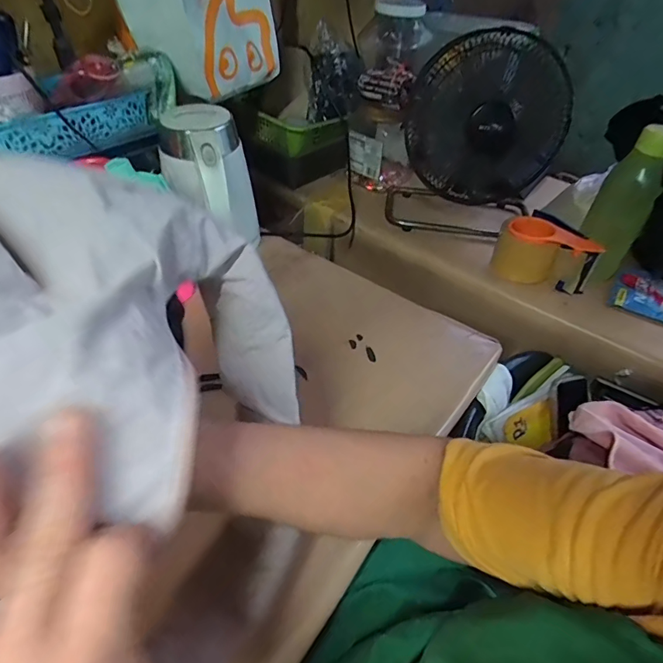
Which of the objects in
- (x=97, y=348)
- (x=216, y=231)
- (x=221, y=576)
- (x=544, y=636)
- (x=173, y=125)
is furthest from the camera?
(x=173, y=125)

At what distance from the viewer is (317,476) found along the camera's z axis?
282mm

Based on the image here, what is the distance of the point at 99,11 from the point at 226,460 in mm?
813

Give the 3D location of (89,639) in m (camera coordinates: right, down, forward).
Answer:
(-0.080, 0.102, 0.146)

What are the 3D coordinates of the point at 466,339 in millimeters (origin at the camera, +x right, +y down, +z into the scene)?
(199, 12, 652)

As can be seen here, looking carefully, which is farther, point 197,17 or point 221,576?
point 197,17

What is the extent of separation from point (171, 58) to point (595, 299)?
0.799 meters

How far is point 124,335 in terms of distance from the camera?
201 millimetres

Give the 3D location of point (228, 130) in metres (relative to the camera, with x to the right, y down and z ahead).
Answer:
(-0.155, -0.305, 0.668)

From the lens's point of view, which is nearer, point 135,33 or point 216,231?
point 216,231

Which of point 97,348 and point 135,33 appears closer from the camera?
point 97,348

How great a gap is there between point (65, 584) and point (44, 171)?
0.206m

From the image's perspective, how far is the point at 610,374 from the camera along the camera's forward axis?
73.7 cm

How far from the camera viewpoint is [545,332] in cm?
75.9

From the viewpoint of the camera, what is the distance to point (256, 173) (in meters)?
1.011

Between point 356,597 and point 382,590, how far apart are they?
0.029 meters

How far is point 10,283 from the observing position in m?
0.204

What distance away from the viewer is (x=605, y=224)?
0.790 metres

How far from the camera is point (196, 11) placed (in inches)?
26.05

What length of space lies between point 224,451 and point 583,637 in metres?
0.203

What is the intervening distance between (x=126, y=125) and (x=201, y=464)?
64.4 centimetres

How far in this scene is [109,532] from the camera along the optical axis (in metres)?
0.169

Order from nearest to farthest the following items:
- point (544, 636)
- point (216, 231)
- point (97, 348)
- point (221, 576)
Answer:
point (97, 348) → point (544, 636) → point (216, 231) → point (221, 576)
